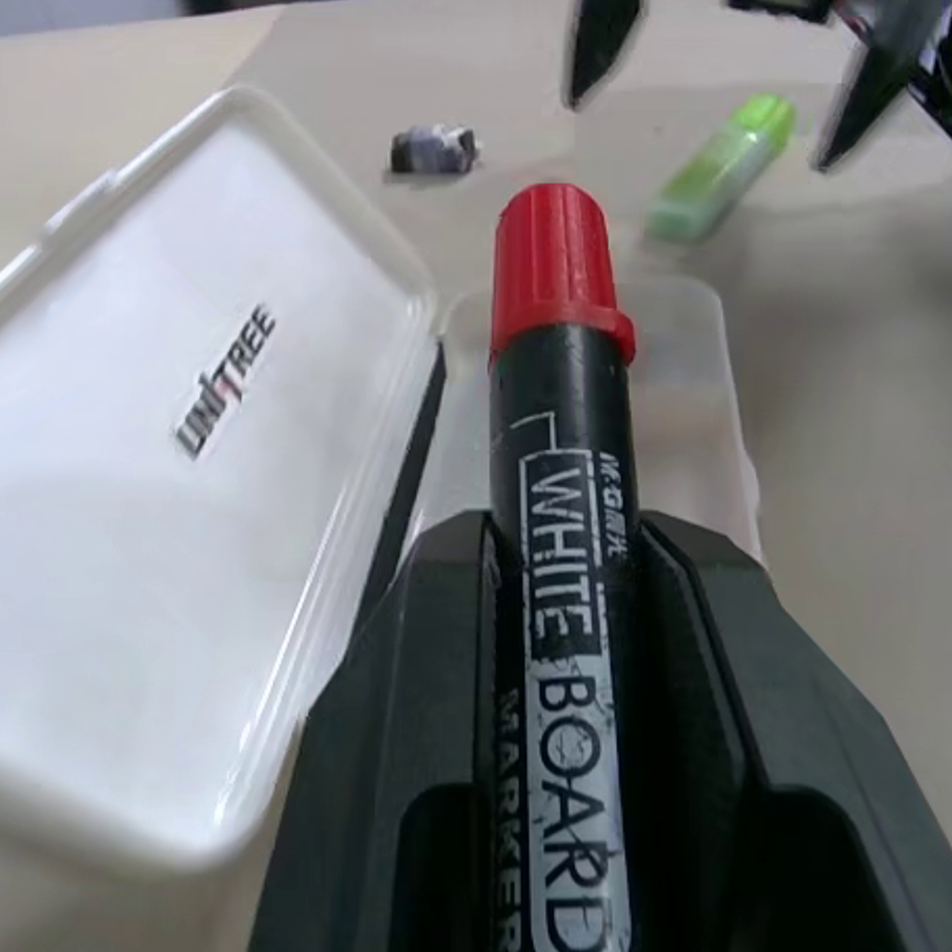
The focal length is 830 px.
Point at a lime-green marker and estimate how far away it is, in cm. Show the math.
Location: (746, 144)
Endpoints: (701, 151), (746, 191)
Size in pixels = √((746 - 701)² + (191 - 151)²) = 60 px
True size ≈ 2.4 cm
Distance from the camera = focal length · true size / size in pixels = 830 · 2.4 / 60 = 33.2 cm
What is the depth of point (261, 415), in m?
0.191
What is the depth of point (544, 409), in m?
0.098
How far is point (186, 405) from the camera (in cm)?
17.3
